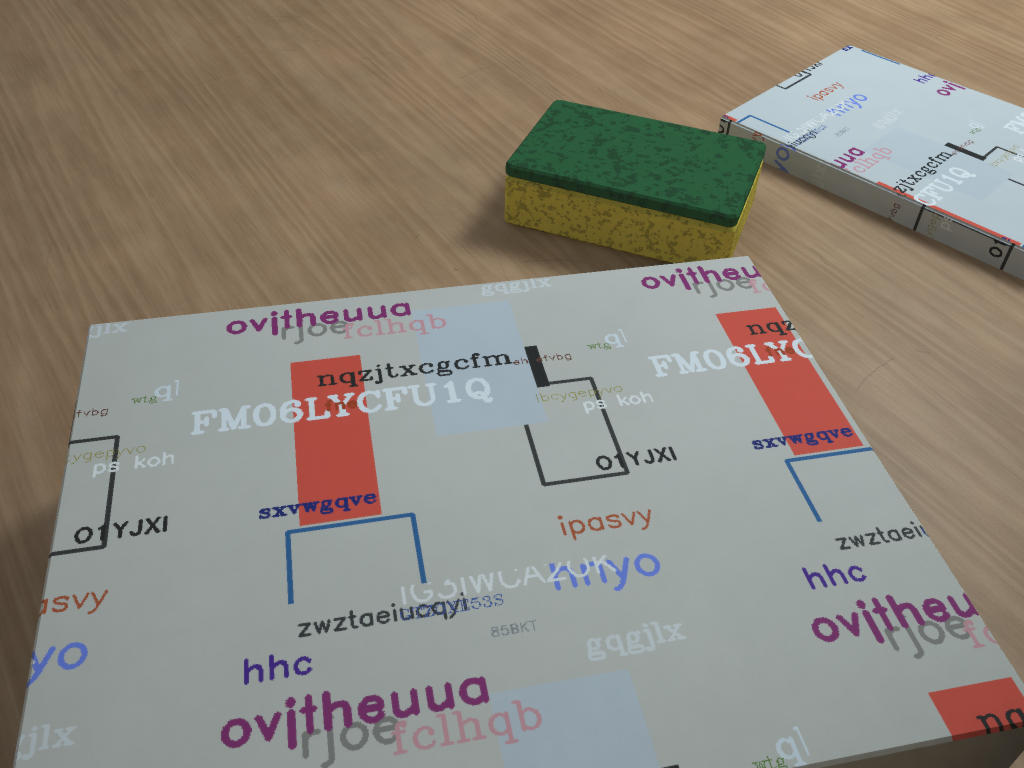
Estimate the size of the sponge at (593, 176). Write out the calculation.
Actual size ≈ 10.3 cm
Edges: (509, 159), (749, 209)
Size in pixels = √((749 − 509)² + (209 − 159)²) = 245 px
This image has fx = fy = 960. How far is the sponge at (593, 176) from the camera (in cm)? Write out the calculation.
Depth = focal length × actual size ÷ size in pixels = 960 × 10.3 ÷ 245 = 40.4 cm
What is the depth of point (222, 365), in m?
0.27
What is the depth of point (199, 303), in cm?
38.4
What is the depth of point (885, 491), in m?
0.24
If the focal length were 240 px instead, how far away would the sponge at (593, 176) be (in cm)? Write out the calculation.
Depth = focal length × actual size ÷ size in pixels = 240 × 10.3 ÷ 245 = 10.1 cm
